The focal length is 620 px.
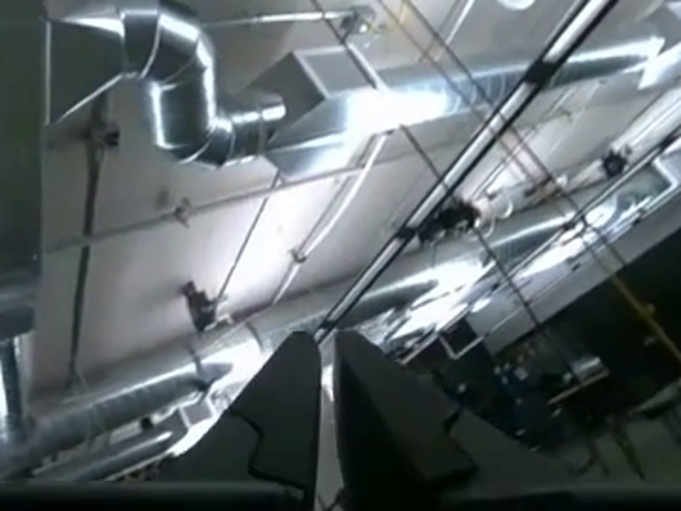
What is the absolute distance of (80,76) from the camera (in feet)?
5.770

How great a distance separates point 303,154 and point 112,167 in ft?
2.809

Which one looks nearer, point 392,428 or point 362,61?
point 392,428

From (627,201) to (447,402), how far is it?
6.071 m

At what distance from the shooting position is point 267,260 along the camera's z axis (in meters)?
4.218

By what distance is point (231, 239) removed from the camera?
3.740 m

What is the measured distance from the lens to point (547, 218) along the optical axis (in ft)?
18.266

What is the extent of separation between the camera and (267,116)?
7.797 feet

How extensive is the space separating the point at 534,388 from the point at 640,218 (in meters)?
1.729

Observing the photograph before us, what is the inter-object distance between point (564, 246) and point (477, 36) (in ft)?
10.511

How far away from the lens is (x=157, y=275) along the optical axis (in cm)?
362.8

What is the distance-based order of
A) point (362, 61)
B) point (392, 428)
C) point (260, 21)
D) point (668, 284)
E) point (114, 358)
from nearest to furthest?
point (392, 428) < point (260, 21) < point (362, 61) < point (668, 284) < point (114, 358)

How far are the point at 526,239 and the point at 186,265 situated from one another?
3.174 metres

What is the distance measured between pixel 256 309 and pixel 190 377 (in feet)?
2.436

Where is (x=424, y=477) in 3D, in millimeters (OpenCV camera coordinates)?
(9, 24, 67)

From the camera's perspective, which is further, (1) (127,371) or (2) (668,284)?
(1) (127,371)

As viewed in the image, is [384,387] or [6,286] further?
[6,286]

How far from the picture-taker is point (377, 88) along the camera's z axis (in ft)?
8.621

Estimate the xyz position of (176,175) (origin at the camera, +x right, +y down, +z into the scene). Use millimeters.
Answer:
(-799, -390, 2925)

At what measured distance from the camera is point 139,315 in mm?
3925

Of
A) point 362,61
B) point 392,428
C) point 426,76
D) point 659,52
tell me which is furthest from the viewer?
point 659,52

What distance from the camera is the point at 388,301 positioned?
5.375 metres

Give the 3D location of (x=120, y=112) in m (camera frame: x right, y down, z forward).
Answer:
(-0.900, -0.582, 2.421)
